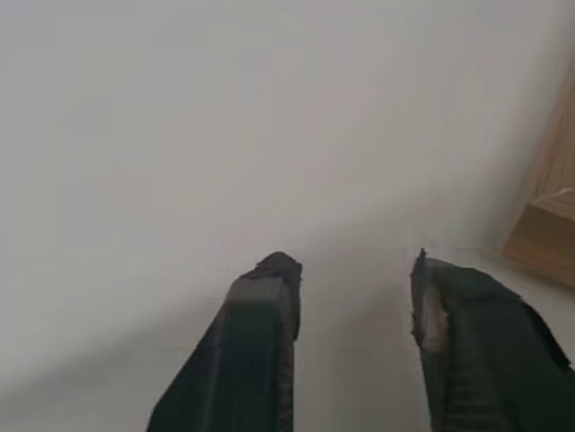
What's the range from the camera to point 530,28? Measure in centimeters. Number only.
=> 14.4
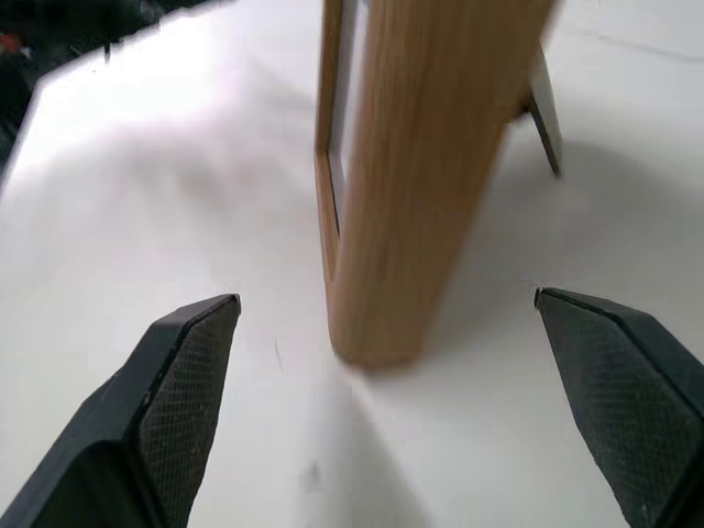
What's the range from the camera to point 405,271? Measure in centimeters. Number only.
=> 10.6
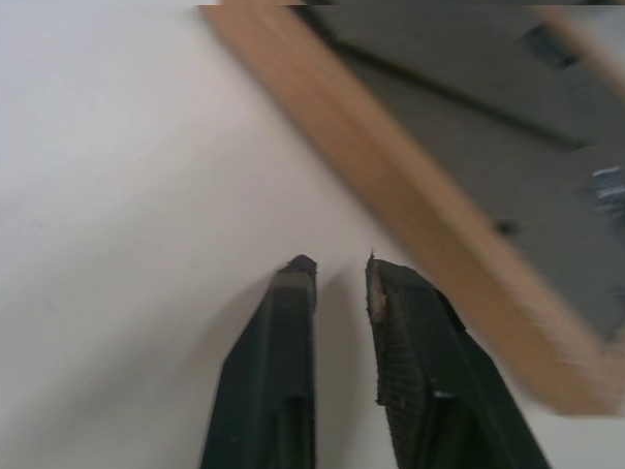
What's the range from the camera to point 279,168? Measure in centimeters. Number only.
=> 11.8
